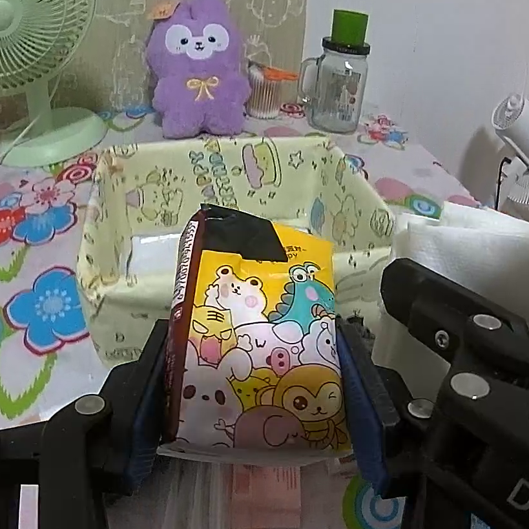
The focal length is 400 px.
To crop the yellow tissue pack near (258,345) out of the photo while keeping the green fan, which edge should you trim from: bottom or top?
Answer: Bottom
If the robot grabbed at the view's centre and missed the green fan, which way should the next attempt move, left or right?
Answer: Left
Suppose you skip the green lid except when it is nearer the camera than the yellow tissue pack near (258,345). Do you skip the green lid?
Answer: Yes
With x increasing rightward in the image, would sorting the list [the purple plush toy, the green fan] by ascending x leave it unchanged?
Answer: No
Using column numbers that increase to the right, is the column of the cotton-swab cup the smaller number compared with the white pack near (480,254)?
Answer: Yes
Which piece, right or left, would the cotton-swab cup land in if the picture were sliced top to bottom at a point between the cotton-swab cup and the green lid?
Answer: Left
